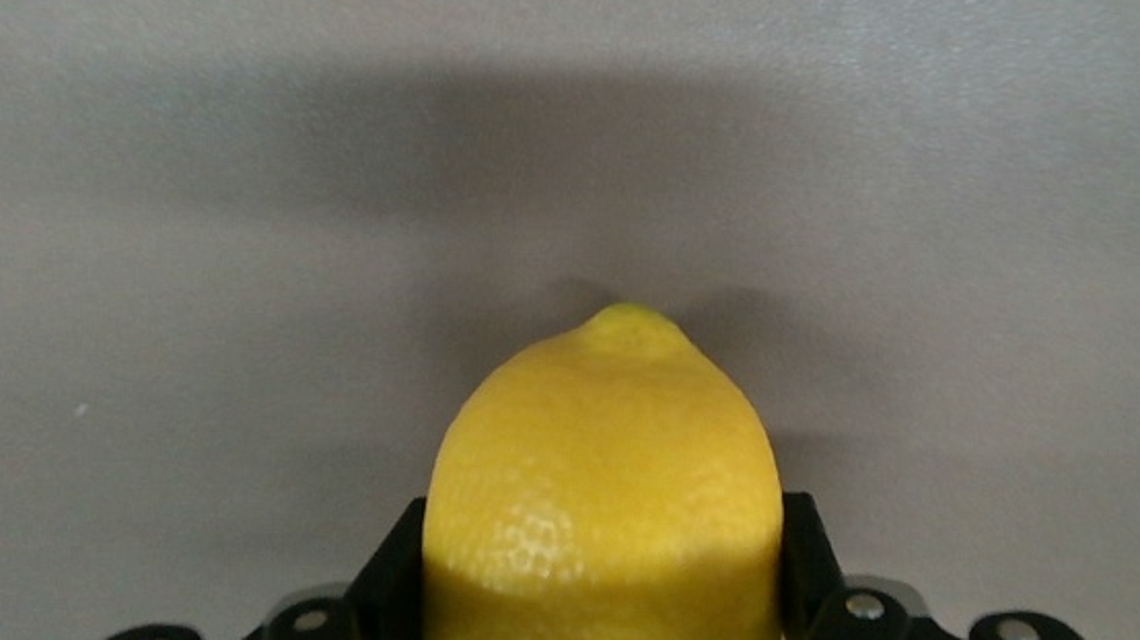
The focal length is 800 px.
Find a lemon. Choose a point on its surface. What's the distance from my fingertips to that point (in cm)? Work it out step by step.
Where the fingertips would meet: pixel (611, 527), depth ≈ 16.4 cm
Lemon: pixel (606, 503), depth ≈ 11.7 cm
Ahead = object depth - fingertip depth = 11.7 - 16.4 = -4.7 cm
Right of the fingertips ≈ 0.2 cm
Down from the fingertips ≈ -2.1 cm
Total distance = √(ahead² + right² + down²) = √((-4.7)² + 0.2² + (-2.1)²) = 5.2 cm
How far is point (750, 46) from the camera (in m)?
0.161
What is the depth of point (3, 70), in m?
0.169
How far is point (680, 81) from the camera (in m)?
0.163
